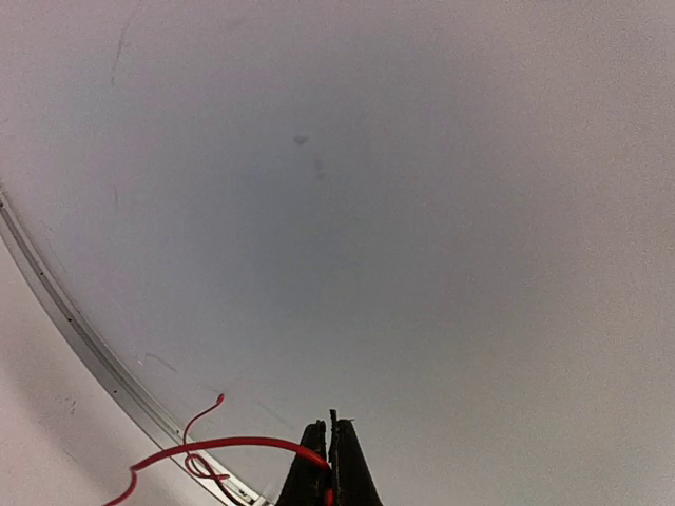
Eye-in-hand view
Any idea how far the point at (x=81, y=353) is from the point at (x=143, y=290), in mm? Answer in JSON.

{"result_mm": 256}

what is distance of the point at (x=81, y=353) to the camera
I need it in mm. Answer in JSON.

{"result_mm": 366}

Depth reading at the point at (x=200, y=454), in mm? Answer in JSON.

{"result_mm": 387}

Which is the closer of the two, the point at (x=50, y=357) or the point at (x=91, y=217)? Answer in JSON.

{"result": "point at (x=91, y=217)"}

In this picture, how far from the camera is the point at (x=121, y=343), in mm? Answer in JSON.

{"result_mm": 328}

